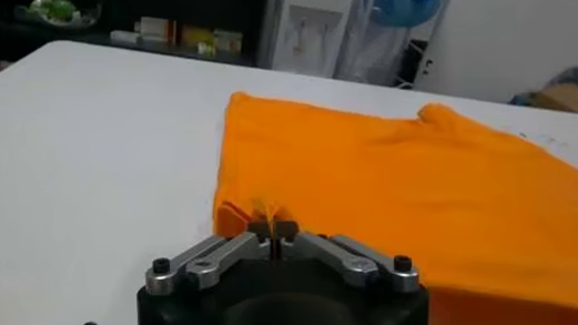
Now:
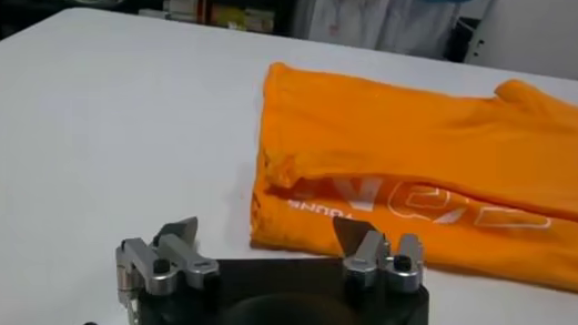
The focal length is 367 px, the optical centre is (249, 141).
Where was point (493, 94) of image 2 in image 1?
[416, 116]
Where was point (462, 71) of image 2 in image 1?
[395, 95]
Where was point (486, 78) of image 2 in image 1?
[415, 101]
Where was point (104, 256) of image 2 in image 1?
[101, 251]
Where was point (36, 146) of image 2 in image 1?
[37, 169]
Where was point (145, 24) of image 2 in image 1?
[122, 57]
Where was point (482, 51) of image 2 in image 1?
[431, 70]
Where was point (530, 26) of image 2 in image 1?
[473, 47]
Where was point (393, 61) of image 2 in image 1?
[338, 88]
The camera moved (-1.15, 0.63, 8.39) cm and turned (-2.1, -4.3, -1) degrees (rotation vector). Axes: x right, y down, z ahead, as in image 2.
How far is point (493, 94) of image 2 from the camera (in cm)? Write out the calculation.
Same point in image 1: (416, 116)
Lens distortion: small
Without the rotation = (416, 116) rotated by (2.1, 4.3, 1) degrees = (452, 105)
Parallax in x = 452 − 493 = -41 px
Pixels from centre = 452 − 249 = 203 px
Depth = (focal length × move right − pixels from centre × move ahead) / parallax = (367 × (-1.15) − 203 × 8.39) / (-41) = (-422.05 − 1703.17) / (-41) = -2125.22 / (-41) = 51.8 cm
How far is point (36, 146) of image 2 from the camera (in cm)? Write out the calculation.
Same point in image 1: (37, 169)
Lens distortion: small
Without the rotation = (37, 169) rotated by (2.1, 4.3, 1) degrees = (72, 151)
Parallax in x = 72 − 36 = 36 px
Pixels from centre = 72 − 249 = -177 px
Depth = (focal length × move right − pixels from centre × move ahead) / parallax = (367 × (-1.15) − (-177) × 8.39) / 36 = (-422.05 − (-1485.03)) / 36 = 1062.98 / 36 = 29.5 cm
